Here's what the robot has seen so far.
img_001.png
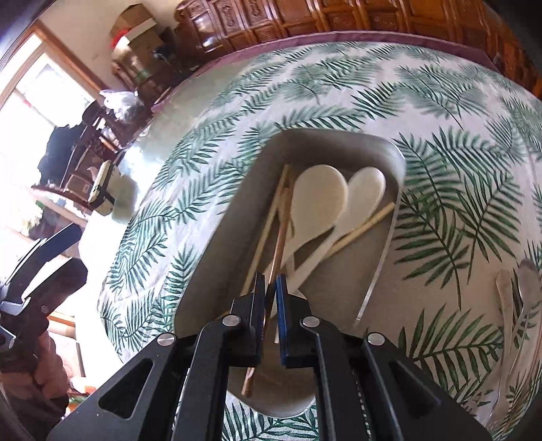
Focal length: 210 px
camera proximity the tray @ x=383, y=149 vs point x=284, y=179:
the tray @ x=383, y=149
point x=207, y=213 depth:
253 mm
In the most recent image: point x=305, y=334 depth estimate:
75 mm
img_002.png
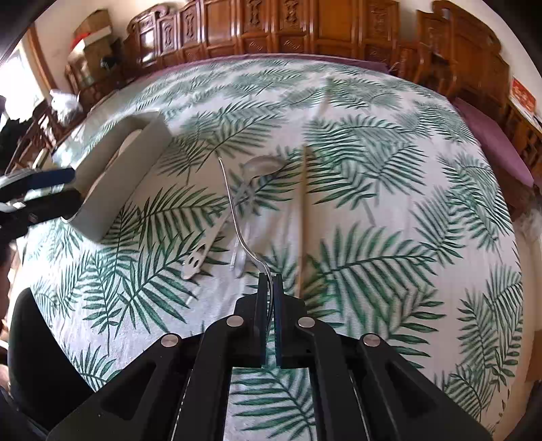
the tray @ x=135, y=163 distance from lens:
224 mm
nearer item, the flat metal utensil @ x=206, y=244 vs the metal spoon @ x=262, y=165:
the flat metal utensil
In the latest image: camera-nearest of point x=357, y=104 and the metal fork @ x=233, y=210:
the metal fork @ x=233, y=210
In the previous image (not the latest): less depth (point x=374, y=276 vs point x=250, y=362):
point x=250, y=362
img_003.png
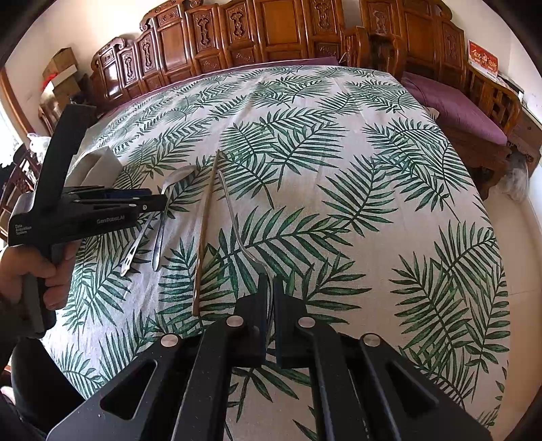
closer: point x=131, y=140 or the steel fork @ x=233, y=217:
the steel fork @ x=233, y=217
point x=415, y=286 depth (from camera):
136 mm
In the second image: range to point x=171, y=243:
189 mm
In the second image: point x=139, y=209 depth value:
218 mm
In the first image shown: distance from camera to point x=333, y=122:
232 mm
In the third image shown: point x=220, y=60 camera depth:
937 mm
